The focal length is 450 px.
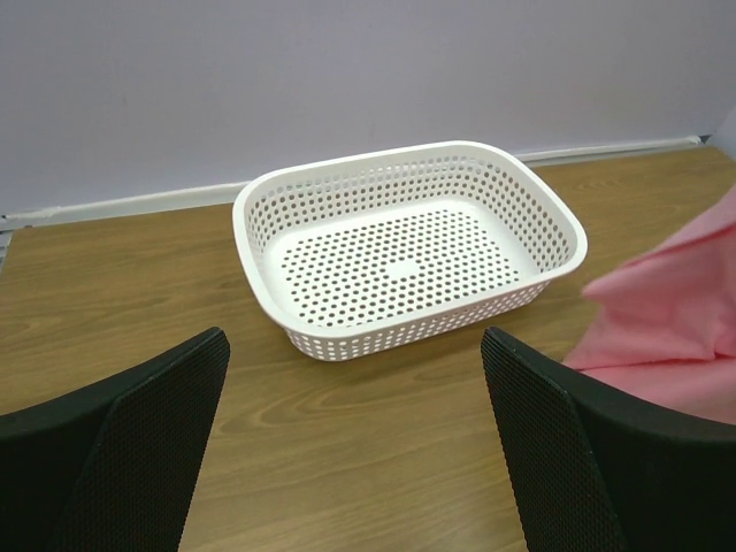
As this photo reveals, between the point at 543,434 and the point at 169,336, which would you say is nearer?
the point at 543,434

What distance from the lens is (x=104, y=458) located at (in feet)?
0.268

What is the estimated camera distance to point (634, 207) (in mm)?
665

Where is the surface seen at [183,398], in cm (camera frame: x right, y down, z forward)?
(-4.8, 3.0, 11.5)

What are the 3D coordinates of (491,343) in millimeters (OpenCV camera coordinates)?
(38, 19, 141)

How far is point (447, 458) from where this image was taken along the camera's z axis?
40.0cm

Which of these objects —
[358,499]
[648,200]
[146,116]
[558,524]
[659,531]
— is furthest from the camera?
[648,200]

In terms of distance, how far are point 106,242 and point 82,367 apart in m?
0.172

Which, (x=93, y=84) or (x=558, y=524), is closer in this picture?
(x=558, y=524)

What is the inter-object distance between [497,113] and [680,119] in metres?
0.382

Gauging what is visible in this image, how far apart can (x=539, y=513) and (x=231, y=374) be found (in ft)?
1.244

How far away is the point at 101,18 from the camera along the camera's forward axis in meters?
0.442

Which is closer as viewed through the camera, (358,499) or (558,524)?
(558,524)

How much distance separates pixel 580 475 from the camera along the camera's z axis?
3.20 inches

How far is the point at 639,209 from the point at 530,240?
24.5cm

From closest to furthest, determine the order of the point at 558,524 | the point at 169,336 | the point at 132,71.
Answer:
the point at 558,524 < the point at 169,336 < the point at 132,71

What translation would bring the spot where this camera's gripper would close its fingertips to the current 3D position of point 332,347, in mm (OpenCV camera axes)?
(-29, 43, 258)

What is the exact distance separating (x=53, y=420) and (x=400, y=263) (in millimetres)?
486

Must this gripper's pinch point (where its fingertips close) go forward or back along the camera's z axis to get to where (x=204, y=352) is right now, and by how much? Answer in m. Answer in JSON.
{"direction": "back", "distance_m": 0.020}

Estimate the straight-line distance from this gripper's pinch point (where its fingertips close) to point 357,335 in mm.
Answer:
231

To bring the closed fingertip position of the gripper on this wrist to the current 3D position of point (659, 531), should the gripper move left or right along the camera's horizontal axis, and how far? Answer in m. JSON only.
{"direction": "right", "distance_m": 0.047}

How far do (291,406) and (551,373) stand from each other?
0.353m

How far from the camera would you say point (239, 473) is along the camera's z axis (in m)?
0.377

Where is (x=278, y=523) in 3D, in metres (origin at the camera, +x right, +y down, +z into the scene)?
(-0.074, 0.192, 0.355)

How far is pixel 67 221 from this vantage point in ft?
1.850

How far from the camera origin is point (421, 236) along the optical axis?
0.586 meters

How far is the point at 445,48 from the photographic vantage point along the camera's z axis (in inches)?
22.41
